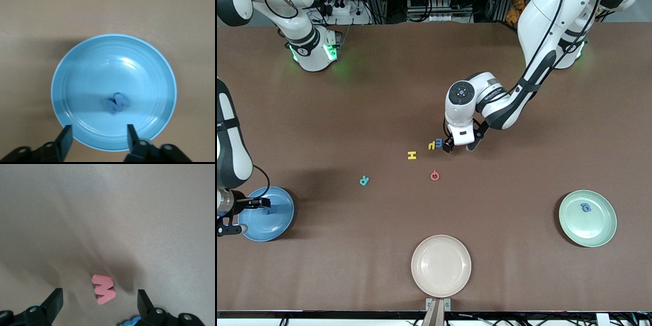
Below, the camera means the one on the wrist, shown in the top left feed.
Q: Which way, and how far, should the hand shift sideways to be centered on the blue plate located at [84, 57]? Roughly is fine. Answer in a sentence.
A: Laterally, the blue plate located at [84, 57] lies away from the gripper tips by 3 centimetres left.
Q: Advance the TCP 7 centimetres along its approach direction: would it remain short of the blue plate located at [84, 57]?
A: No.
